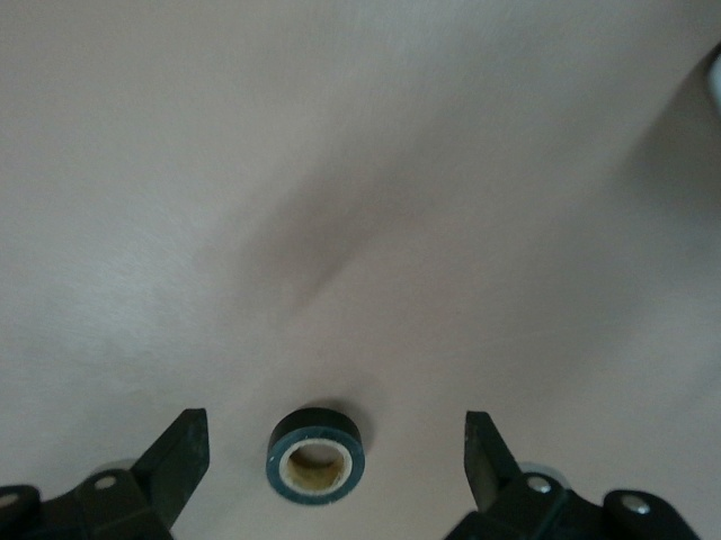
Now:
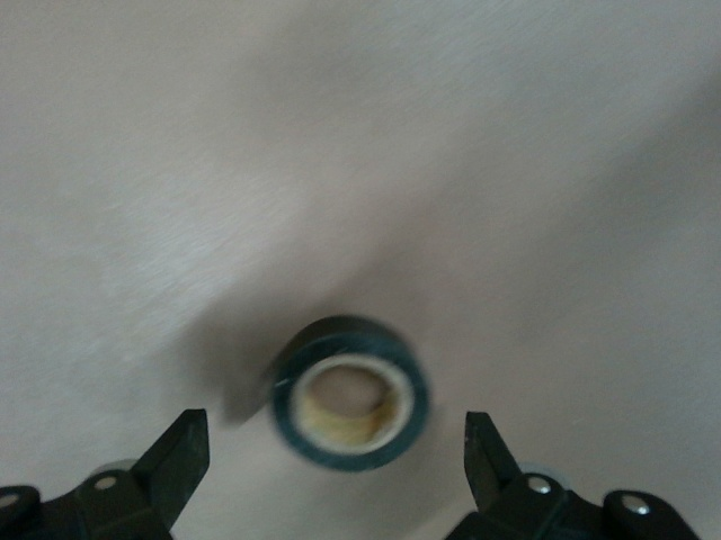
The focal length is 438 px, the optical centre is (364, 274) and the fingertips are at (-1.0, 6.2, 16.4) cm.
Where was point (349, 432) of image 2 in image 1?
[316, 481]
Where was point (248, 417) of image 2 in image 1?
[251, 475]
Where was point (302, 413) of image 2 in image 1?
[286, 474]
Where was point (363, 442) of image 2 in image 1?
[325, 487]
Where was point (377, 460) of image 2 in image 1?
[335, 497]
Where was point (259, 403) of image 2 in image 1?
[257, 466]
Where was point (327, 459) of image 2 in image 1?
[303, 500]
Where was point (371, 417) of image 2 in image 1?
[329, 470]
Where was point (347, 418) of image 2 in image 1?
[314, 470]
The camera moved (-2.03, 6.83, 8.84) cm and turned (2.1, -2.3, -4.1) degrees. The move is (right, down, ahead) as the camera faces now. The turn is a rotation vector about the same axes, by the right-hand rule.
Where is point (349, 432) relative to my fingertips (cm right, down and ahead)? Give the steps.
Match in image 1: (316, 481)
Lens distortion: small
Corrected for the turn = (316, 481) rotated by (-2.1, 2.3, 4.1) degrees = (318, 497)
Disparity in y = 497 − 432 = 65 px
Pixels from centre = 497 − 274 = 223 px
Depth = (focal length × move down − pixels from centre × move ahead) / disparity = (438 × 6.83 − 223 × 8.84) / 65 = (2991.54 − 1971.32) / 65 = 1020.22 / 65 = 15.7 cm
Right of the camera = (x − centre x) × depth / focal length = (349 − 364) × 15.7 / 438 = -0.5 cm
Down from the camera = (y − centre y) × depth / focal length = (432 − 274) × 15.7 / 438 = 5.7 cm
From the fingertips = (right, down, depth) − fingertips = (-0.5, 5.7, 15.7) − (-1.0, 6.2, 16.4) = (0.5, -0.5, -0.7) cm
Between the fingers? yes
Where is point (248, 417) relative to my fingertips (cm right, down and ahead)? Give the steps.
Match in image 1: (251, 475)
Lens distortion: small
Corrected for the turn = (251, 475) rotated by (-2.1, 2.3, 4.1) degrees = (253, 484)
Disparity in y = 484 − 417 = 67 px
Pixels from centre = 484 − 274 = 210 px
Depth = (focal length × move down − pixels from centre × move ahead) / disparity = (438 × 6.83 − 210 × 8.84) / 67 = (2991.54 − 1856.4) / 67 = 1135.14 / 67 = 16.9 cm
Right of the camera = (x − centre x) × depth / focal length = (248 − 364) × 16.9 / 438 = -4.5 cm
Down from the camera = (y − centre y) × depth / focal length = (417 − 274) × 16.9 / 438 = 5.5 cm
From the fingertips = (right, down, depth) − fingertips = (-4.5, 5.5, 16.9) − (-1.0, 6.2, 16.4) = (-3.5, -0.7, 0.5) cm
Between the fingers? maybe
